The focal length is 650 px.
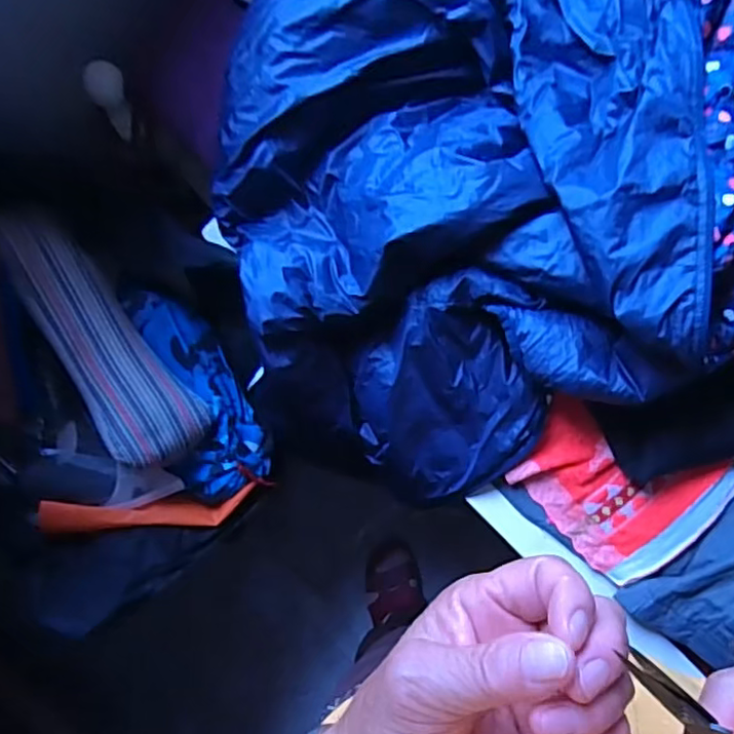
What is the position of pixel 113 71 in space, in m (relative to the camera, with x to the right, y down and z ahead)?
(-0.263, -0.296, 0.854)

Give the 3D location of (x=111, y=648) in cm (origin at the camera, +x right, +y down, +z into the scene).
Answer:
(-41.7, 47.0, 105.4)

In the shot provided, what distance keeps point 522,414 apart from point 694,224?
24.1 cm

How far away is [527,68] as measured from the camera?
667mm

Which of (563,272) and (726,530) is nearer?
(563,272)

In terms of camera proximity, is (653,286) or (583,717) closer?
(583,717)

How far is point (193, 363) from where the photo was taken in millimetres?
842

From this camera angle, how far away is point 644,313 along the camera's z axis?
1.861 ft

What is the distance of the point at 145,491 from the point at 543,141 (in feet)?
1.99

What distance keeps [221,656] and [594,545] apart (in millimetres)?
831

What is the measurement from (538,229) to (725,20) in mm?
225

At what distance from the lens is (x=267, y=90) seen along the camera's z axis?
68.4 cm

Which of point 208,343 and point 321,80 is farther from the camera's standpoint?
point 208,343

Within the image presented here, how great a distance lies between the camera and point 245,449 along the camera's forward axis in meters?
0.84

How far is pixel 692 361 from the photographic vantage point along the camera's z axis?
580 mm

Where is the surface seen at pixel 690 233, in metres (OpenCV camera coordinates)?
(0.277, -0.106, 0.566)

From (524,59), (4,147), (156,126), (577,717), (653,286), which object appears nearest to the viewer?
(577,717)

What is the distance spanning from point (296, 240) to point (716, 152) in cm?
38.5

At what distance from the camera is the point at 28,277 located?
30.55 inches

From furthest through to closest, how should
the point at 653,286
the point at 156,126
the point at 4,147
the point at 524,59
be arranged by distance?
the point at 156,126 > the point at 4,147 > the point at 524,59 > the point at 653,286

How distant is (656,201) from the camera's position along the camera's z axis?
57.6 centimetres

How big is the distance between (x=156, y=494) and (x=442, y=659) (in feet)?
2.31

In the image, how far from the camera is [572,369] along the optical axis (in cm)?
61.9
